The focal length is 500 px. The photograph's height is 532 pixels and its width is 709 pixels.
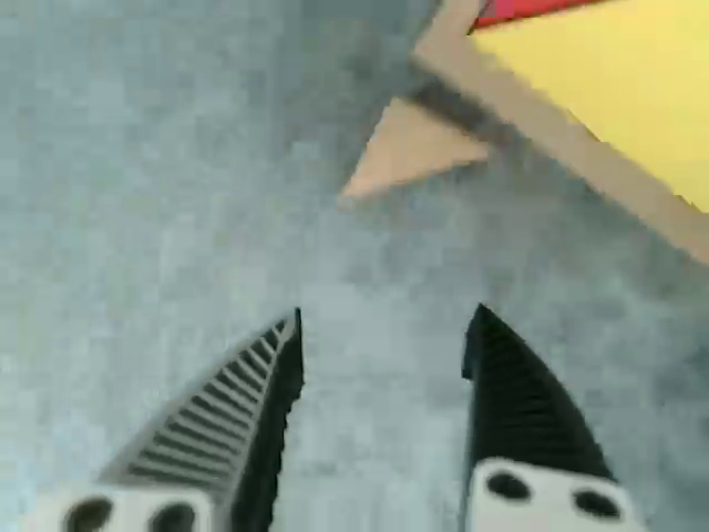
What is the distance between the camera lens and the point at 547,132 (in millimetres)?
143

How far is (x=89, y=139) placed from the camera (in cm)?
17.9

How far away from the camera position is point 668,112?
0.134m

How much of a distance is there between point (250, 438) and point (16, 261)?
165 mm

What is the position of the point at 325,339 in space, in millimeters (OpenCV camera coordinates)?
(-10, 27, 182)

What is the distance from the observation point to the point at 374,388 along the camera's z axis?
184 mm

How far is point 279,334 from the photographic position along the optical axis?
0.390 ft

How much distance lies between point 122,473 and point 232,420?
0.019 metres

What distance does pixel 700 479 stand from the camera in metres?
0.170

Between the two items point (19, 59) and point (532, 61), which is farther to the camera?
point (19, 59)

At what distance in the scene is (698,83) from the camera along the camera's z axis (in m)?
0.131

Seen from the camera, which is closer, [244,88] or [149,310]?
[244,88]

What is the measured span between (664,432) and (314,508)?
0.437 ft

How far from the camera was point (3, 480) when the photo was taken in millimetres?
236

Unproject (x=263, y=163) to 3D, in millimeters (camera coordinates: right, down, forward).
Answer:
(-31, -35, 169)

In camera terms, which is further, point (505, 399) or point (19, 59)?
point (19, 59)

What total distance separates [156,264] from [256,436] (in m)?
0.118

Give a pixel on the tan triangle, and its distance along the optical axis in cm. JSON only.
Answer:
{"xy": [415, 150], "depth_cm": 15.6}
